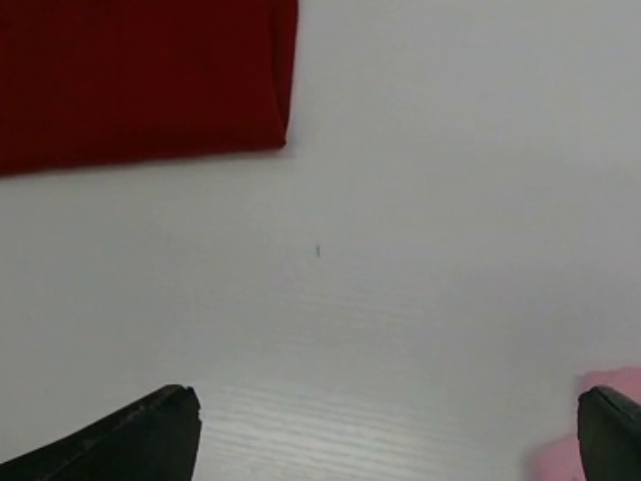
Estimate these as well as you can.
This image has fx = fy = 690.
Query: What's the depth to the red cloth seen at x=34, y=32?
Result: About 0.377 metres.
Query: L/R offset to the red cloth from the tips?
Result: Left: 0.205 metres.
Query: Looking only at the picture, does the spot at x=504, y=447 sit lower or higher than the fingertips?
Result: Lower.
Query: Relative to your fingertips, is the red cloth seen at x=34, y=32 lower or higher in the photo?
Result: Higher.
